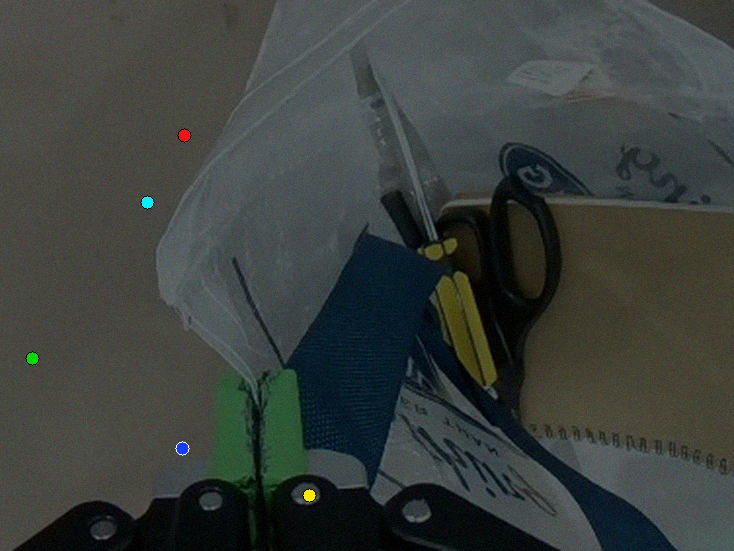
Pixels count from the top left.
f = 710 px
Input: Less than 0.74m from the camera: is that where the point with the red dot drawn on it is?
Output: Yes.
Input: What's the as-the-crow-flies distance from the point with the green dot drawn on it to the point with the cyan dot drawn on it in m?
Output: Roughly 0.099m in a straight line.
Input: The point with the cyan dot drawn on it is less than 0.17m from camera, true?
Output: No.
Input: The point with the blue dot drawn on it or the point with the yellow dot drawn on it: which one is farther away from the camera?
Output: My answer is the point with the blue dot drawn on it.
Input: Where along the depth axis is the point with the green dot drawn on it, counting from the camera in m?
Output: The camera is 0.326m from the point with the green dot drawn on it.
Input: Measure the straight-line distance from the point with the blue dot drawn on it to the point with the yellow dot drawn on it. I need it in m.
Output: It comes to 0.270m.
